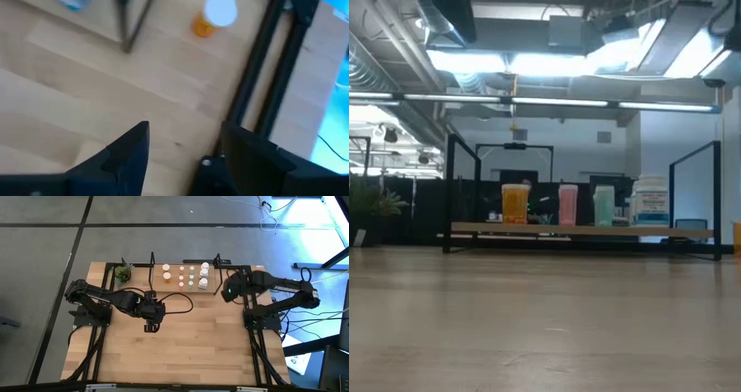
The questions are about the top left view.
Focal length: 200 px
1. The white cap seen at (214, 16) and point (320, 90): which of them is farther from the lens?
Point (320, 90).
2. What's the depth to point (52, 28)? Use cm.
Approximately 28.1 centimetres.
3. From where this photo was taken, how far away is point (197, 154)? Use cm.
Approximately 32.6 centimetres.
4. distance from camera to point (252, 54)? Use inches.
Approximately 13.2 inches.
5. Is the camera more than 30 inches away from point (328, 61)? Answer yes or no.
No.
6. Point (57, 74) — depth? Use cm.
Approximately 28.4 centimetres.
